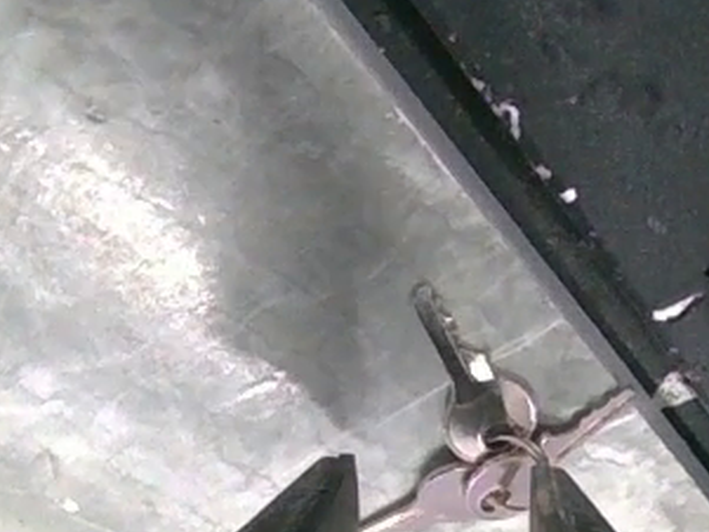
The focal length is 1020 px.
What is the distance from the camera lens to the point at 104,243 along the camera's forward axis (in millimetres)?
143

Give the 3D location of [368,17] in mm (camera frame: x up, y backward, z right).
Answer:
(30, -129, 2)

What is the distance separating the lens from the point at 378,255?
0.473ft

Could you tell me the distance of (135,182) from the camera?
0.456 feet

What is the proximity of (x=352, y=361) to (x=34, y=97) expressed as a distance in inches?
2.18

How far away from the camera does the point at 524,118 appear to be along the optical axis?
0.436 ft

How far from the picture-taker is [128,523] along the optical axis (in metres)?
0.17

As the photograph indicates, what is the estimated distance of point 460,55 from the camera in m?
0.13

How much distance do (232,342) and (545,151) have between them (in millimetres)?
53

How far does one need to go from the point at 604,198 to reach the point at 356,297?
0.124 ft

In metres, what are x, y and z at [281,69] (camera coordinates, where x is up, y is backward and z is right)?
(0.024, -0.132, -0.008)

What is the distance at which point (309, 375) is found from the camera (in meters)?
0.15

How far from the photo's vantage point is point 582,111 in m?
0.13

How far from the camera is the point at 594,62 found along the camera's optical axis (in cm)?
12.9

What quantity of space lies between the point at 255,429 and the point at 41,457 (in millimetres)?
33

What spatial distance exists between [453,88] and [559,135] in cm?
1.5

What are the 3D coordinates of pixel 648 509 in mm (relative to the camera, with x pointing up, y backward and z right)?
(-42, -168, 51)

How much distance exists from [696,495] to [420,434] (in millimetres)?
50
